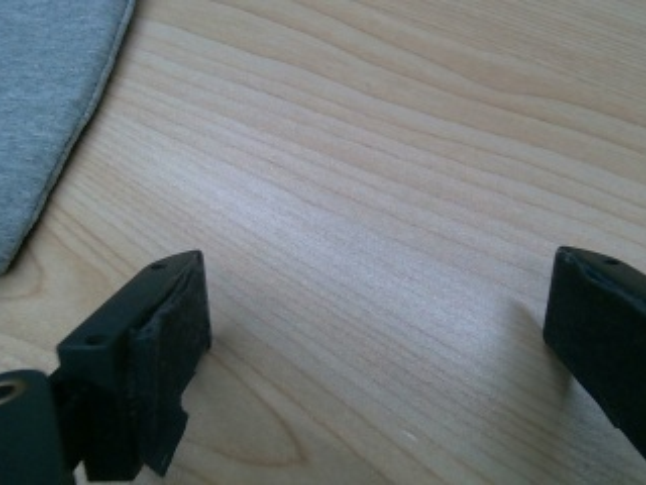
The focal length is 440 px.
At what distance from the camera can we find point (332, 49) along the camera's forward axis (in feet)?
0.494

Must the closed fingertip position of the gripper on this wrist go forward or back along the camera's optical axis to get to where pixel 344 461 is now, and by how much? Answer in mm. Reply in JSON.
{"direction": "back", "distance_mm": 23}

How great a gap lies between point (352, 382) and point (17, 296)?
3.33 inches

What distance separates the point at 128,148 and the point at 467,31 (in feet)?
0.396

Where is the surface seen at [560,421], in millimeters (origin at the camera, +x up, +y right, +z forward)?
(-38, 51, 91)

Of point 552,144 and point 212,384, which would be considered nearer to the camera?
point 212,384

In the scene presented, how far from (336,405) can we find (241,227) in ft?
0.168

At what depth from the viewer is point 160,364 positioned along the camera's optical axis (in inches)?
2.58

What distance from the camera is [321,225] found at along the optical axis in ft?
0.382

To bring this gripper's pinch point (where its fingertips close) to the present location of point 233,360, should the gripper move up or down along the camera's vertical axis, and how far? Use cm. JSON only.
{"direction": "down", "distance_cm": 2.0}

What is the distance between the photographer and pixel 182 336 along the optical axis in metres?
0.075

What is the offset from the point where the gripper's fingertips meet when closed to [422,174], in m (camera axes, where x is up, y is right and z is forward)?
(0.026, 0.015, 0.011)

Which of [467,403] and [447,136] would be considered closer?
[467,403]

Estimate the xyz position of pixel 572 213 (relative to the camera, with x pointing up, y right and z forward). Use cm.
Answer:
(0.8, 6.7, 11.5)

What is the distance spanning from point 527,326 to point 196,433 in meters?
0.078

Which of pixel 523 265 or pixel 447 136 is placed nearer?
pixel 523 265

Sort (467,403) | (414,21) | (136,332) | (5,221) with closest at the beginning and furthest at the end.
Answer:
(136,332)
(467,403)
(5,221)
(414,21)

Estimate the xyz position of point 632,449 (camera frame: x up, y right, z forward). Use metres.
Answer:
(-0.043, 0.065, 0.088)

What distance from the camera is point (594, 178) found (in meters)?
0.121

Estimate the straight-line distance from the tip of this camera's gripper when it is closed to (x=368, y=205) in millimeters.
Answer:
18

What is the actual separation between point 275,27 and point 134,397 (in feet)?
0.450

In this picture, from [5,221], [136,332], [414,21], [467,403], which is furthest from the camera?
[414,21]

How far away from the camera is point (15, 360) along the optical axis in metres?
0.102

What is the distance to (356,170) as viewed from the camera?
12.5cm

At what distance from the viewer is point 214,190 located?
0.123 metres

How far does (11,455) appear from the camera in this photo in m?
0.047

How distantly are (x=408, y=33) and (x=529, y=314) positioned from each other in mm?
106
